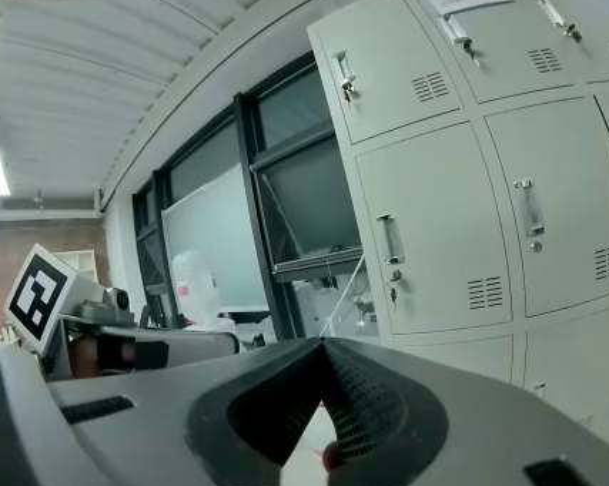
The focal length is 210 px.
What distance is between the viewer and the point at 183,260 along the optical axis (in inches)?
51.30

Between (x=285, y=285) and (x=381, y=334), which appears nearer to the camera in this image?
(x=381, y=334)

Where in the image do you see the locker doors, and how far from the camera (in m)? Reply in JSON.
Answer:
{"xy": [445, 220], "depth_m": 0.372}

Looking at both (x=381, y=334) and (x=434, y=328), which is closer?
(x=434, y=328)

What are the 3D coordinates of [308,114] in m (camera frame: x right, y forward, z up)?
(0.018, 1.462, 0.960)

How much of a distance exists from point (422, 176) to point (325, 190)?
103.7 cm

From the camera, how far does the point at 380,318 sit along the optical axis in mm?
461

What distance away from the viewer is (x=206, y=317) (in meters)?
1.269

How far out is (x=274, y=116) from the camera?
1.638 m

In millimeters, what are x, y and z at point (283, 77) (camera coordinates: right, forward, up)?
(-201, 1502, 1352)

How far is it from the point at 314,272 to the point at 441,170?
3.489ft

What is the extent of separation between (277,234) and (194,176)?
4.614ft

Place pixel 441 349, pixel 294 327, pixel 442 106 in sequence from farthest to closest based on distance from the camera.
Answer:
pixel 294 327
pixel 441 349
pixel 442 106

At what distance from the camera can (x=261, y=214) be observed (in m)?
1.570

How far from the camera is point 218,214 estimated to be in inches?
78.33

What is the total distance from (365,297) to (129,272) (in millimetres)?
3449

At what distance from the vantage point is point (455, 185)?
0.355 metres

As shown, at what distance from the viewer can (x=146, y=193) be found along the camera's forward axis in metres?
3.029
